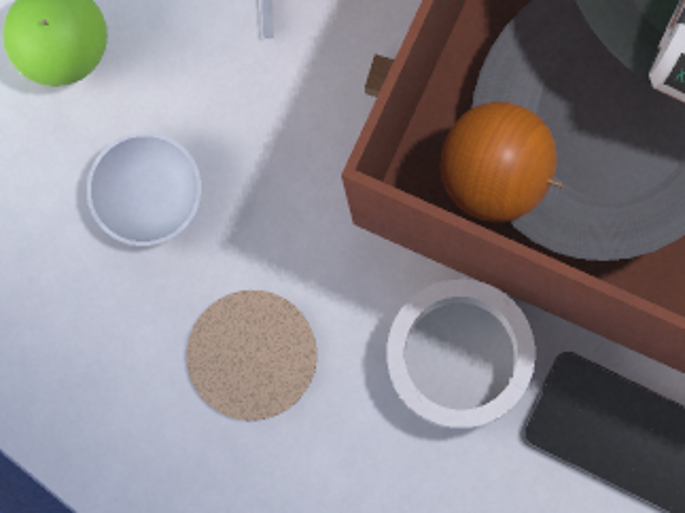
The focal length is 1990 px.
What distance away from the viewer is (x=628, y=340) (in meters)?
1.331

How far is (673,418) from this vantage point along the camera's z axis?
4.470 ft

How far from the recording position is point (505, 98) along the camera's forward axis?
53.47 inches

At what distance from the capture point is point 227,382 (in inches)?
54.38

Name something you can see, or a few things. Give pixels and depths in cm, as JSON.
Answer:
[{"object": "bowl", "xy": [143, 189], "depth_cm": 139.9}]

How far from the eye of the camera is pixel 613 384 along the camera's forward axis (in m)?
1.367

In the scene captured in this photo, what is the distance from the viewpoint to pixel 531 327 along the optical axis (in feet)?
4.533

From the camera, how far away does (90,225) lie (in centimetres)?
140.2
